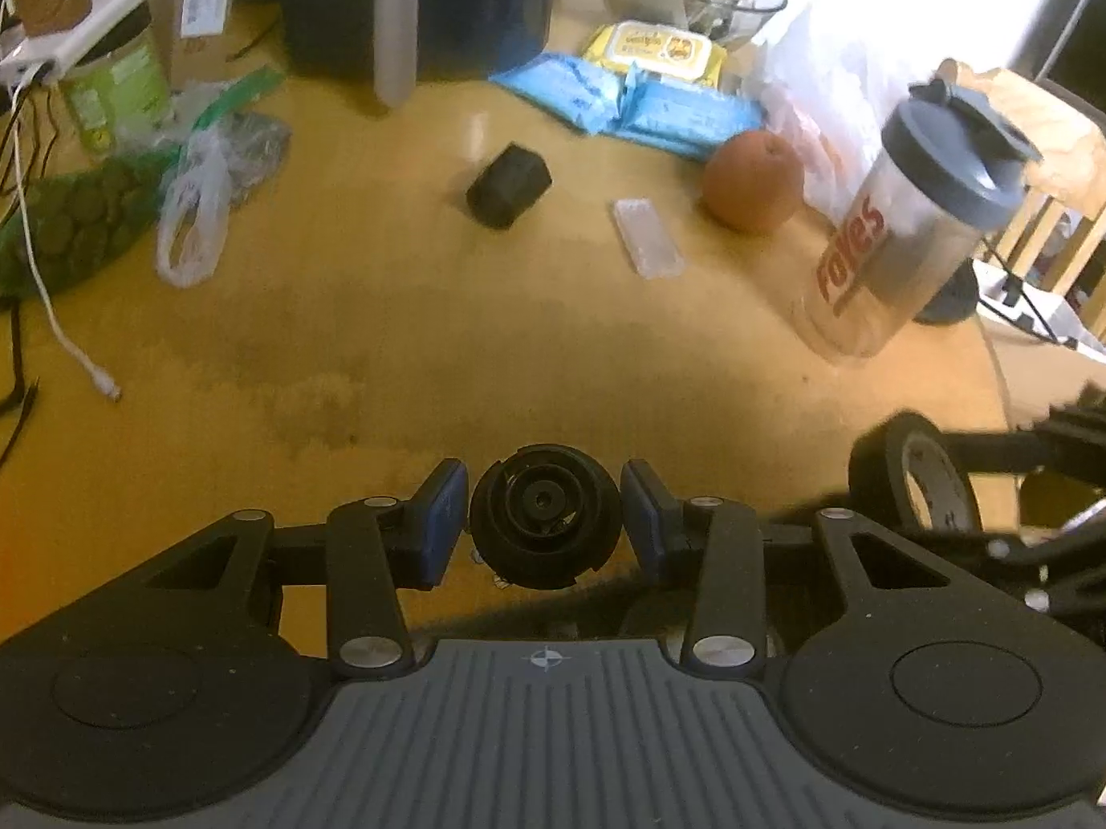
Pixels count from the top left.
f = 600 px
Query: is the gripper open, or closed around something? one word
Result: closed
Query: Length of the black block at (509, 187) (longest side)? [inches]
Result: 2.4
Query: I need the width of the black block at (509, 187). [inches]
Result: 1.6
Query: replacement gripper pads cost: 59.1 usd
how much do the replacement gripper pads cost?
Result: 59.1 usd
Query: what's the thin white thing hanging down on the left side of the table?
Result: it's a white cable with a plug on the end.
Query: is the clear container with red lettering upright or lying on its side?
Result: standing upright
